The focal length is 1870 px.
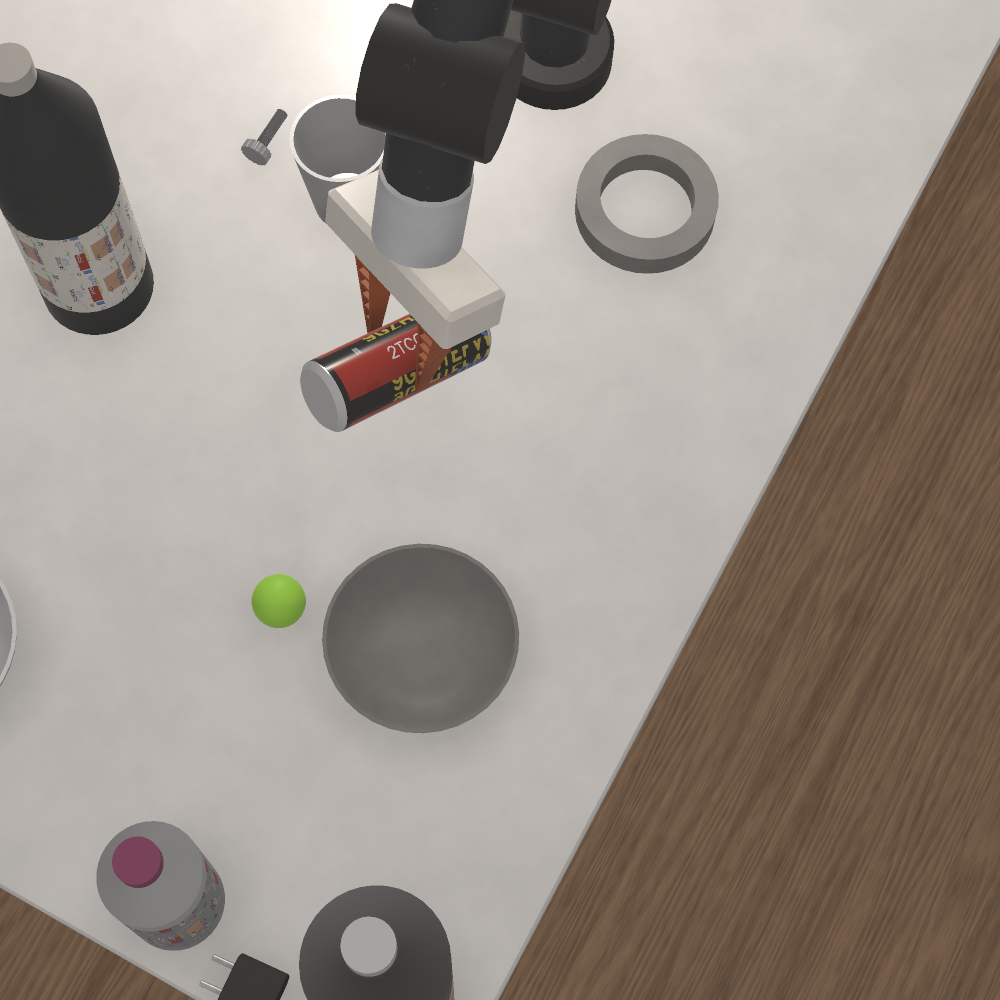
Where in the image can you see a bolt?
[260,146]

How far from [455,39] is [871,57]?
0.604m

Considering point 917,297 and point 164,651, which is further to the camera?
point 917,297

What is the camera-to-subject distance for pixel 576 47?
1.505m

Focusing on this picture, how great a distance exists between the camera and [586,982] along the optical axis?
1.962m

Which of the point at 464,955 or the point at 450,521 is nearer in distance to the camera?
the point at 464,955

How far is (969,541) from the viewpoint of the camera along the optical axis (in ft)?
7.023

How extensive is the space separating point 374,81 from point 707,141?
1.700ft

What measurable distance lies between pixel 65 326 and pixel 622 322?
439 mm

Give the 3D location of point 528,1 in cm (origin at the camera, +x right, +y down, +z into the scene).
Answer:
(2.2, -38.3, 143.7)

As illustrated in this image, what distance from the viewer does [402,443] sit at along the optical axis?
1.444m

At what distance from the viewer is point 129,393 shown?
145.5 cm

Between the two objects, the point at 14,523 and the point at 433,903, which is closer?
the point at 433,903

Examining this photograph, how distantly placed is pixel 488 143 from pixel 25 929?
3.934 ft

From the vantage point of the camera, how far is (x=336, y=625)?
1365mm

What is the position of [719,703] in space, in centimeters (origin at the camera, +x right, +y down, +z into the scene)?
(24.3, 22.5, 206.9)

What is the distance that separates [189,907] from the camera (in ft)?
3.946

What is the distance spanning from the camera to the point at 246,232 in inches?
59.28
